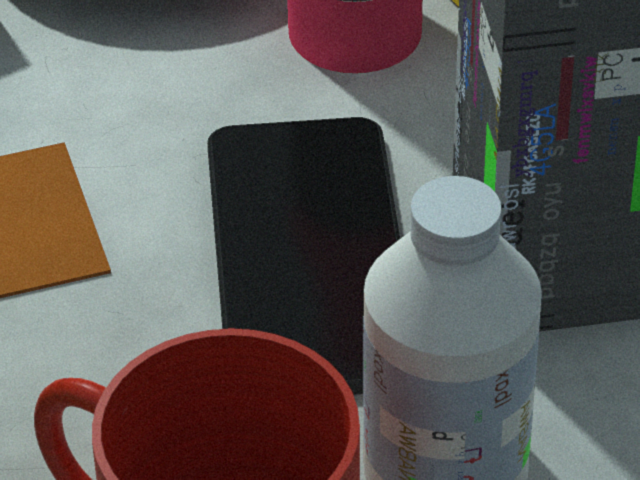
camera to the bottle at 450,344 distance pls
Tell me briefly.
Roughly 31.7 in.
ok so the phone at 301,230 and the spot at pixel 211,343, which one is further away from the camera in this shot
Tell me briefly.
I'd go with the phone at 301,230.
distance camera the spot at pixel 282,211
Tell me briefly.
38.6 in, roughly.
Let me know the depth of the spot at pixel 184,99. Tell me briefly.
The spot at pixel 184,99 sits about 41.1 in away.
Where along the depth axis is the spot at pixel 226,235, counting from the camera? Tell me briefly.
It's 38.2 in away.
